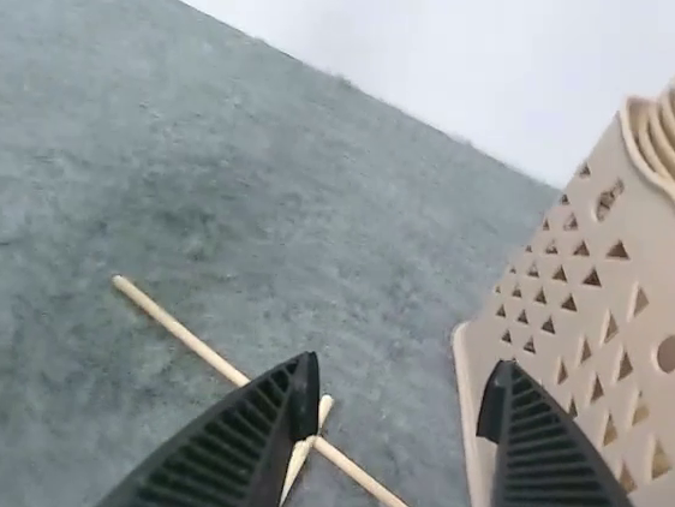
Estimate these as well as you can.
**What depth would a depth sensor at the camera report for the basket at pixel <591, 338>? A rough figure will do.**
Roughly 8 inches

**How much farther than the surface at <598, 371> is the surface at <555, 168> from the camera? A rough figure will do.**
Roughly 11 inches

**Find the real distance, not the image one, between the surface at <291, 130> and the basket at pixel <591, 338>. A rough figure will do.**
Roughly 11 inches

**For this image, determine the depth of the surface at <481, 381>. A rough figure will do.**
Roughly 11 inches

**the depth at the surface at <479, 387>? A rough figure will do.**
Roughly 11 inches

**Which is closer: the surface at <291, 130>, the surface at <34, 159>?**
The surface at <34, 159>

